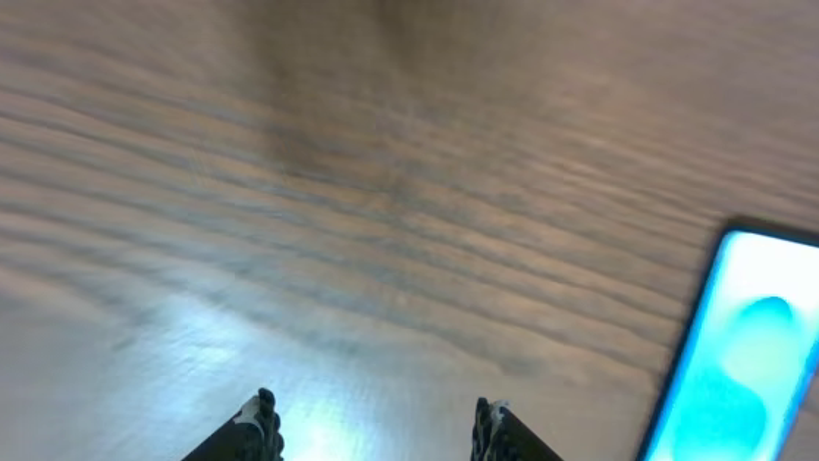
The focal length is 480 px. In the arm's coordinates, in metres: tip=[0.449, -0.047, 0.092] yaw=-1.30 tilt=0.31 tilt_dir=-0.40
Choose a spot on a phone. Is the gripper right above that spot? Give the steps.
Phone: pixel (768, 298)
Going straight down, the gripper lands at: (327, 294)
Gap right in the image ≈ 0.206 m
Gap up in the image ≈ -0.008 m
Image right, in the arm's axes = (cos(yaw), sin(yaw)) = (cos(-1.30), sin(-1.30)) = (0.267, -0.964)
Image up, in the arm's axes = (-sin(yaw), cos(yaw)) = (0.964, 0.267)
Move = gap right × image right + gap up × image up = 0.206 × (0.267, -0.964) + (-0.008) × (0.964, 0.267) = (0.047, -0.201) m
New position = tip + move = (0.449, -0.047) + (0.047, -0.201) = (0.496, -0.248) m
Distance to move = √(0.047² + (-0.201)²) = 0.206 m
Lined up (within 0.02 m)? 0.206 ≥ 0.02, so no
